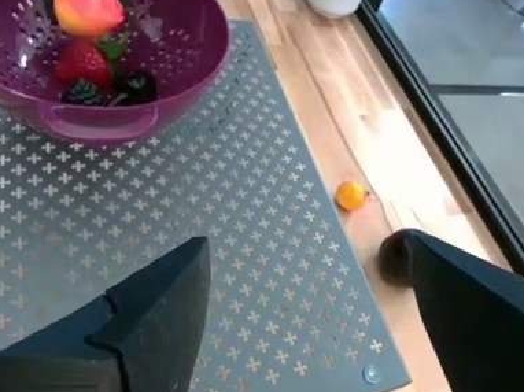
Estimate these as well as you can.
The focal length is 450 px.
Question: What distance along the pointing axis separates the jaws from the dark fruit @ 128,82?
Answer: 19.0 cm

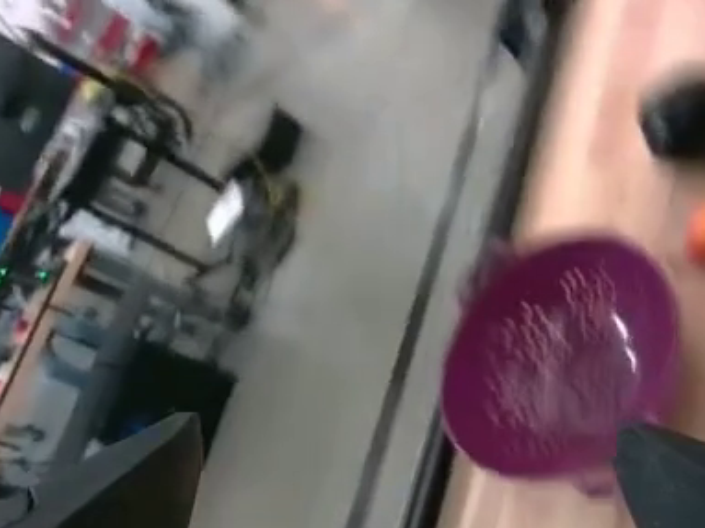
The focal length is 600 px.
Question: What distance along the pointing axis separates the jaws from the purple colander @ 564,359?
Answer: 25.2 cm

